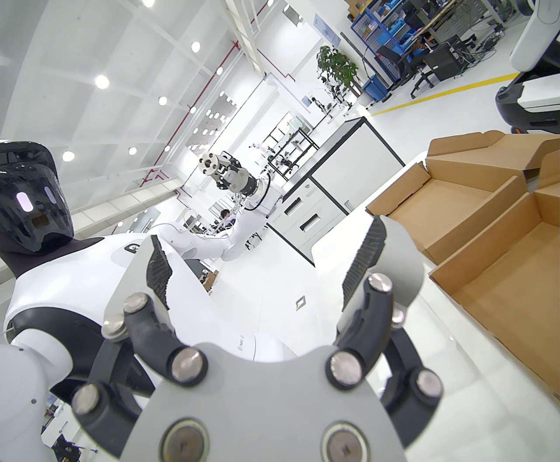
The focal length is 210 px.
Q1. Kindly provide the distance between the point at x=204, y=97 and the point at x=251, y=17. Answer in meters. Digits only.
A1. 2.15

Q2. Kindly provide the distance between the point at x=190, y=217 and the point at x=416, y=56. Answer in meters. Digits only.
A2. 5.93

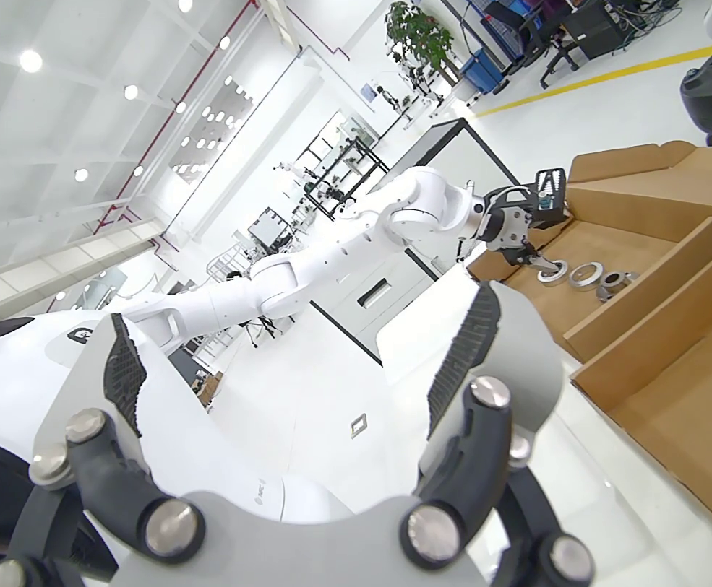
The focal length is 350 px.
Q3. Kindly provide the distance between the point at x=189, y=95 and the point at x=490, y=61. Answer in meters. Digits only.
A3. 4.34

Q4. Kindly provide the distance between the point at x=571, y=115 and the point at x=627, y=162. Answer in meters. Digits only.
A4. 2.66

